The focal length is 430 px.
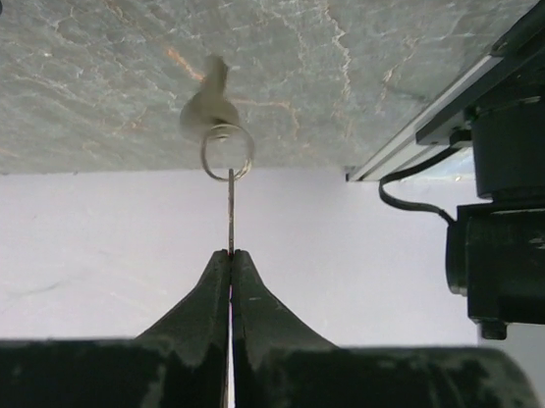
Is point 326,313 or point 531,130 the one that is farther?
point 326,313

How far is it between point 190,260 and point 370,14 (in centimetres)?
43.6

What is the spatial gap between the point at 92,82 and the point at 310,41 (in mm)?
132

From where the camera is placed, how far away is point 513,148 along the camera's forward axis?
25.5cm

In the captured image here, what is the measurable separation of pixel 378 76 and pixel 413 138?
0.499 ft

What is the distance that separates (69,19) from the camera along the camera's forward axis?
0.18 metres

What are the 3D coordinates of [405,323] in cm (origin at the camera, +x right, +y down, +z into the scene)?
(17.1, 15.5, 56.9)

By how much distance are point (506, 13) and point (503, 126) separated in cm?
8.2

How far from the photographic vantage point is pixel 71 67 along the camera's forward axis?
8.91 inches

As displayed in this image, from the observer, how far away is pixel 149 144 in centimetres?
38.5

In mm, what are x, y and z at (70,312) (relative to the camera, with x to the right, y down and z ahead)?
(-272, 146, 550)

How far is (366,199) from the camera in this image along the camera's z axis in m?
0.59

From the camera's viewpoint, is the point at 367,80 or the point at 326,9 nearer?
the point at 326,9

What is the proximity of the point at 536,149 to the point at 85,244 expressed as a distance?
0.52 meters

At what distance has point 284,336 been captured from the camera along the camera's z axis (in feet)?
0.11

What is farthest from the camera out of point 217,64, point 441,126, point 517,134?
point 441,126

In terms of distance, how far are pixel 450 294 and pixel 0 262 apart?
608mm

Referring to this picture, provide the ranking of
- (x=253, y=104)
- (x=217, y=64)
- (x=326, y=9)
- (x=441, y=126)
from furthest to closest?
(x=441, y=126) > (x=253, y=104) > (x=217, y=64) > (x=326, y=9)

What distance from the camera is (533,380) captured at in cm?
21.5

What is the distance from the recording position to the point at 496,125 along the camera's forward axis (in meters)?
0.26

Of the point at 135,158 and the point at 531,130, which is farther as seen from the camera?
the point at 135,158

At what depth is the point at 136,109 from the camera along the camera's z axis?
295mm

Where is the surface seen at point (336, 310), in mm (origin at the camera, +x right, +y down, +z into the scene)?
(82, 140, 567)
